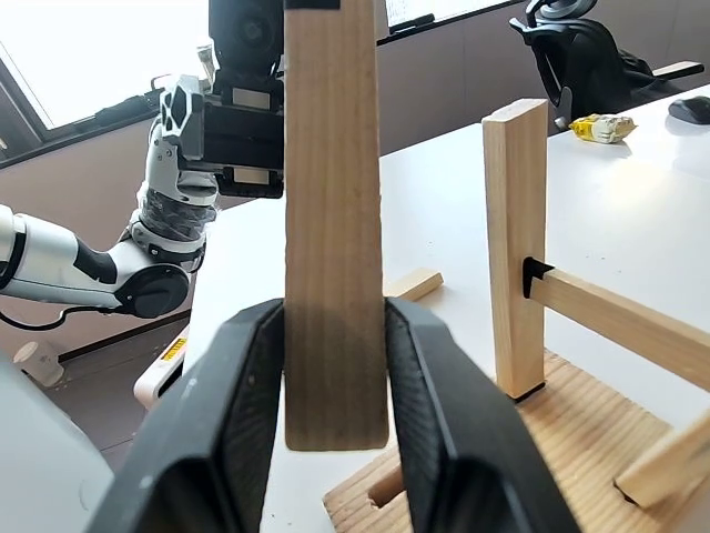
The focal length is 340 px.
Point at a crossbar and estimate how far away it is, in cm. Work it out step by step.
Position in the image: (616, 318)
Edge pixels: (617, 343), (638, 303)
Apparent size = √((638 − 617)² + (343 − 303)²) = 45 px
True size ≈ 2.5 cm
Distance from the camera = focal length × true size ÷ apparent size = 340 × 2.5 ÷ 45 = 18.9 cm
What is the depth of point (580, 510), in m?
0.20
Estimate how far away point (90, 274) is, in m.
0.32
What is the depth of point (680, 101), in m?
0.61
